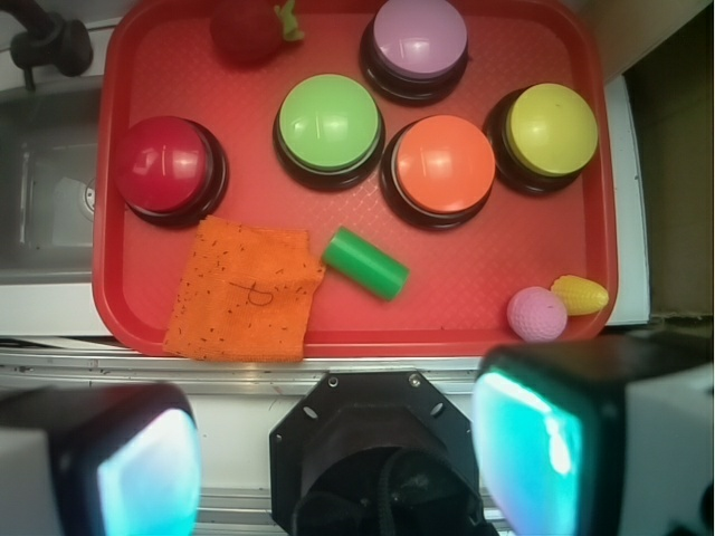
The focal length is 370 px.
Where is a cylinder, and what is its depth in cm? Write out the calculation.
Pixel: (366, 261)
Endpoints: (329, 242), (402, 288)
Apparent span = √((402 - 329)² + (288 - 242)²) = 86 px
True span ≈ 6.1 cm
Depth = focal length × true span / apparent span = 370 × 6.1 / 86 = 26.2 cm
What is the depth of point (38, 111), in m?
0.292
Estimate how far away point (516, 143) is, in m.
0.259
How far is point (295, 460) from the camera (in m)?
0.265
